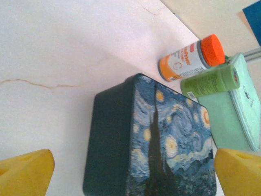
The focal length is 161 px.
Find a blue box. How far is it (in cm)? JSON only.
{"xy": [163, 139], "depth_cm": 14.5}
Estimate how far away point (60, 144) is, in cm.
16.8
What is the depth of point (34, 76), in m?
0.164
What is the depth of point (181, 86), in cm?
37.1
